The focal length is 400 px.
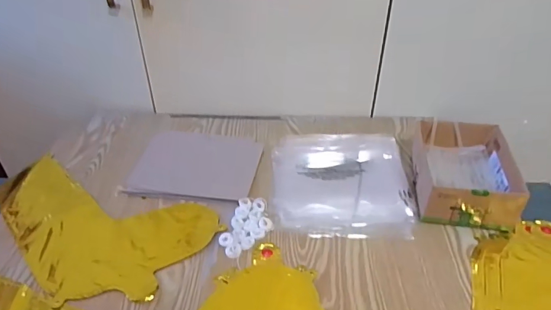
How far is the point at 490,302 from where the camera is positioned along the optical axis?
502 mm

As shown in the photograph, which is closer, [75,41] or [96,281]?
[96,281]

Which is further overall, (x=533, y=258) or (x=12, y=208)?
(x=12, y=208)

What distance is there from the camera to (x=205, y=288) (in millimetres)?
508

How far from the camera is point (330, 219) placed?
24.06 inches

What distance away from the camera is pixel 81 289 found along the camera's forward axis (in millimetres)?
501

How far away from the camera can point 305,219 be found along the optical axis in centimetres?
61.1

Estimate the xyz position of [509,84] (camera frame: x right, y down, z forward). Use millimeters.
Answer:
(483, -145, 888)

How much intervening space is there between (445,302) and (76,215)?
0.544 meters

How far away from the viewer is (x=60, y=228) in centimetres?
59.7

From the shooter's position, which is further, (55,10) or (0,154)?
(55,10)

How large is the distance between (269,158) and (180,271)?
285 mm

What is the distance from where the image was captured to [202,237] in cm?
57.2

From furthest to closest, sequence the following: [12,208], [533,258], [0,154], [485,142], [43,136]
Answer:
[43,136]
[0,154]
[485,142]
[12,208]
[533,258]

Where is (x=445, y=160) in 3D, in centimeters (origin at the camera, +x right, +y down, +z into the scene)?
(27.6, 1.1, 68.3)

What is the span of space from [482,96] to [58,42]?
1.211 meters

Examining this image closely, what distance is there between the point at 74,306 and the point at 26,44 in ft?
3.284

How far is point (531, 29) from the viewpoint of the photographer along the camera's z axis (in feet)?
2.737

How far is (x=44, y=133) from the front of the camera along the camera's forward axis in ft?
3.803

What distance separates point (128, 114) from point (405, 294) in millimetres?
651

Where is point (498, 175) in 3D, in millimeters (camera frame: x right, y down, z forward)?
(338, 33, 646)

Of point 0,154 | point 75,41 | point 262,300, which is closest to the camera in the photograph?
point 262,300

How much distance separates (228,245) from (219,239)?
1.6 cm
